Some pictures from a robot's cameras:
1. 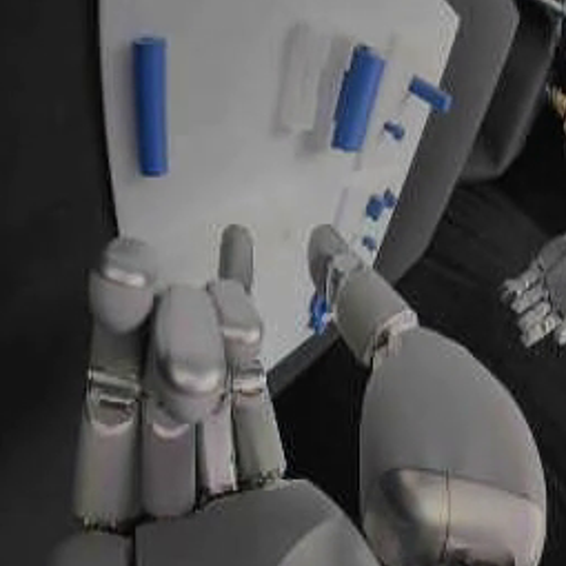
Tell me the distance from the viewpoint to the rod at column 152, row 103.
Maybe 4.4 inches.
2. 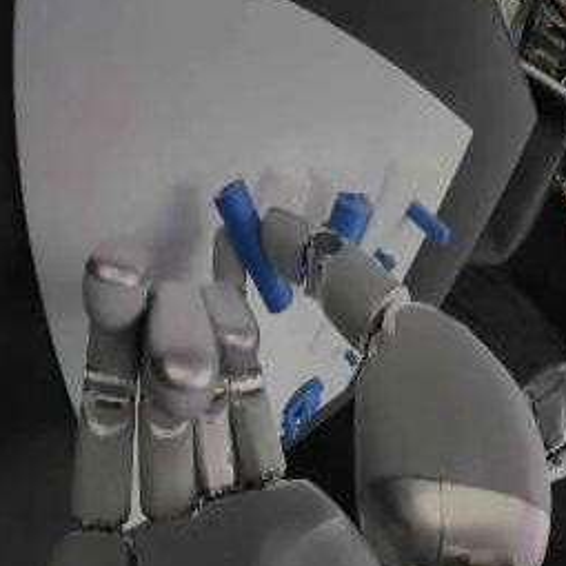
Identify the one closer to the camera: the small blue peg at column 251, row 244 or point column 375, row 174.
The small blue peg at column 251, row 244 is nearer.
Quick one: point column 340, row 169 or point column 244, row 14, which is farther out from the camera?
Point column 340, row 169 is more distant.
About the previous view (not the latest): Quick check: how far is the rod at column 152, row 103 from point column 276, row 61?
Straight line: 3.4 inches.
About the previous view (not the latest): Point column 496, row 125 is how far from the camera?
Somewhere near 44.7 inches.
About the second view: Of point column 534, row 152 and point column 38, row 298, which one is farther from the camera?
Point column 534, row 152 is farther.
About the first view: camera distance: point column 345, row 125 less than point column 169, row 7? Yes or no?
no
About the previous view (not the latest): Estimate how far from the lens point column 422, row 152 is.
Around 16.4 inches.
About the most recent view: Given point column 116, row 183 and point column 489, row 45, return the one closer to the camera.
Closer: point column 116, row 183
